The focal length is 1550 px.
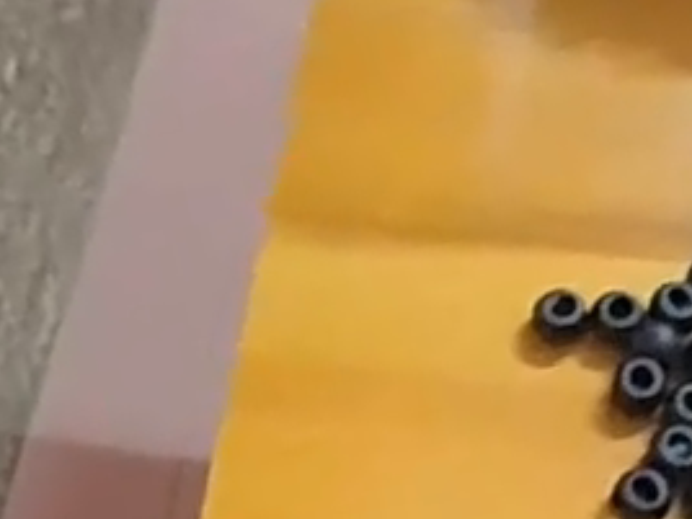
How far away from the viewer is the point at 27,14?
114.6 centimetres

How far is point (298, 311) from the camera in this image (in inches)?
17.03

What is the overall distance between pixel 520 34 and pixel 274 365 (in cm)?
20.1

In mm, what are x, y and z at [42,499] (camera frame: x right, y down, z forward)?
(-177, 140, 907)

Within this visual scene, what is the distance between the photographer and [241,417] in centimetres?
41.6

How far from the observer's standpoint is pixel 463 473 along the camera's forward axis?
416mm

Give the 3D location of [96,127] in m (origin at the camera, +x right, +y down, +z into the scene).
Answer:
(-0.173, -0.091, 1.093)

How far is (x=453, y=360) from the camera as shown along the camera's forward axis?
0.430 meters

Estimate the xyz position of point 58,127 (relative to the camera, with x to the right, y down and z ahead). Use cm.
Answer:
(-19.9, -9.1, 109.0)

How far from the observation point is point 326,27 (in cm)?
50.7

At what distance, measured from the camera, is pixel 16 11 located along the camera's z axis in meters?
1.146

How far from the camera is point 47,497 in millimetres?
906

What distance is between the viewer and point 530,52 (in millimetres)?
573
